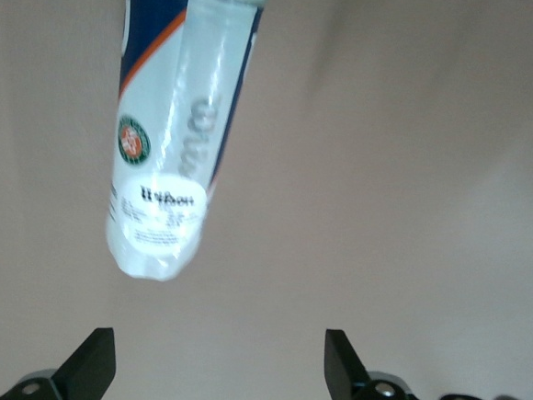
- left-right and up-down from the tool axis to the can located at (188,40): Left: 16 mm, then up: 146 mm
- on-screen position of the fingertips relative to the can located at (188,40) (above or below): Below
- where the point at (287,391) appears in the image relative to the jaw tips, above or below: Below
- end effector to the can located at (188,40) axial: 22 mm
